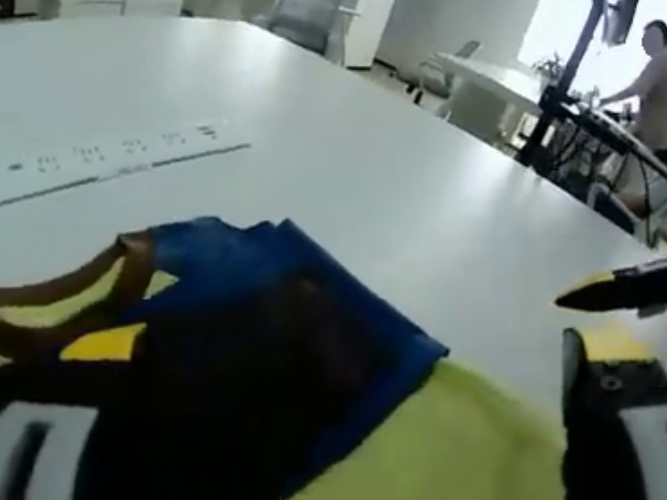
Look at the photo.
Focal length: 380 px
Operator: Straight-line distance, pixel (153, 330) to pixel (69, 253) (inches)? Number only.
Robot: 3.3
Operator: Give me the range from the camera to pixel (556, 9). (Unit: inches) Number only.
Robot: 128.4
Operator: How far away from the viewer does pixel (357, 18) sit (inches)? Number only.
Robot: 146.0
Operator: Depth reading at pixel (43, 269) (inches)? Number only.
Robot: 7.0
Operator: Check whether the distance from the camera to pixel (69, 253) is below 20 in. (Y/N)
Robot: Y
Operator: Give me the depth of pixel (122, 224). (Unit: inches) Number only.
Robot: 9.1
